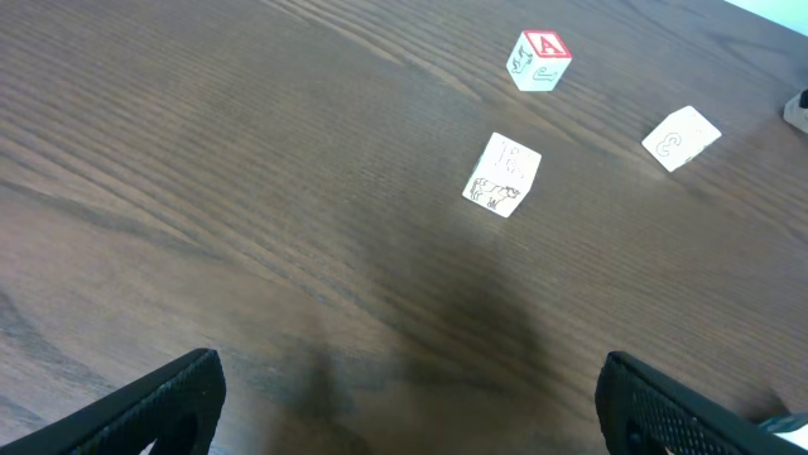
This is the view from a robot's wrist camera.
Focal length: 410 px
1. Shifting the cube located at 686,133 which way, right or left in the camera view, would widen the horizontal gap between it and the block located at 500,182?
right
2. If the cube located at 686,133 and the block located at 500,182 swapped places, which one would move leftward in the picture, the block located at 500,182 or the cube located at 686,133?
the cube
